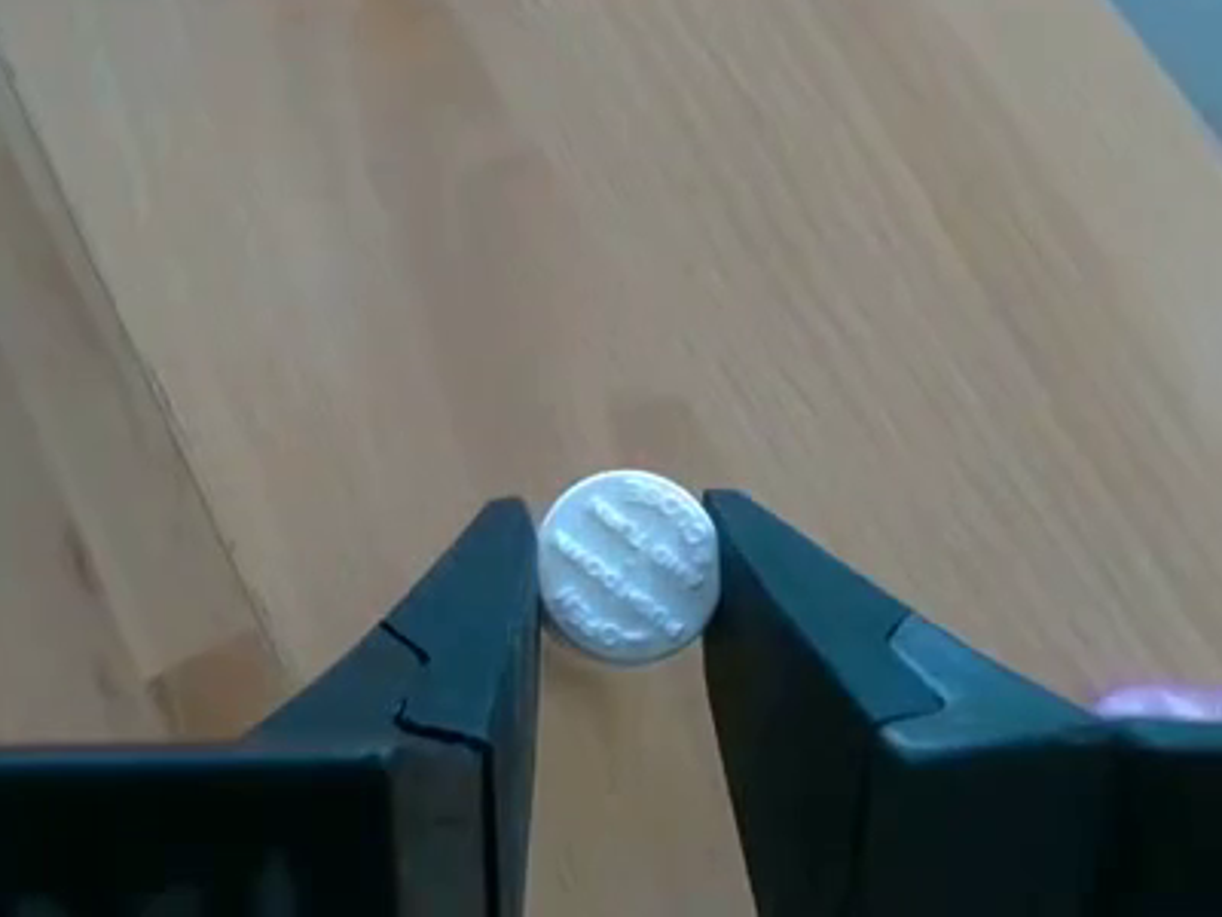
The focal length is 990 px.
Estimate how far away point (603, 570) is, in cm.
9.5
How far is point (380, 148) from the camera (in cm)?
18.5
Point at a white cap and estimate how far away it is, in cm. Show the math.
Location: (624, 567)
Opposite edges: (629, 472), (629, 661)
Size in the image = 661 - 472 = 189 px
Real size: about 1.8 cm
Depth = focal length * real size / size in the image = 990 * 1.8 / 189 = 9.4 cm
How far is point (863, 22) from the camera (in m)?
0.193
